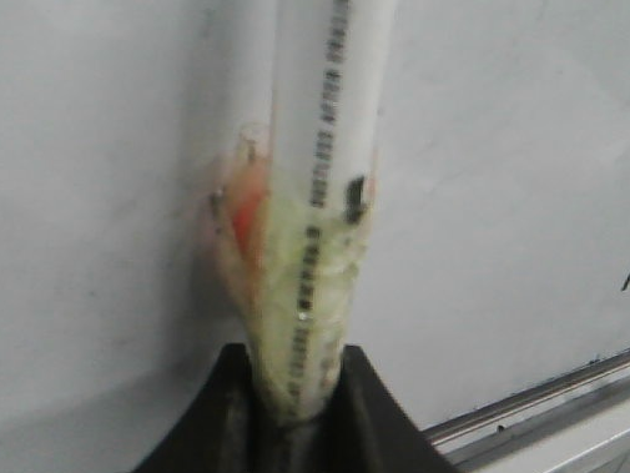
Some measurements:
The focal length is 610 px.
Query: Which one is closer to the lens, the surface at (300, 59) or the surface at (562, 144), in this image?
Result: The surface at (300, 59)
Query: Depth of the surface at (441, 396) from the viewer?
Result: 18.4 cm
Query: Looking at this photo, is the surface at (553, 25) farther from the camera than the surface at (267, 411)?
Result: Yes
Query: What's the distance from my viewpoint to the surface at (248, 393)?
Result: 9.6 cm
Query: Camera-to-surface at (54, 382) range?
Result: 10.5 cm
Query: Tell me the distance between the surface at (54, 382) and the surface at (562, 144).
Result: 12.1 cm
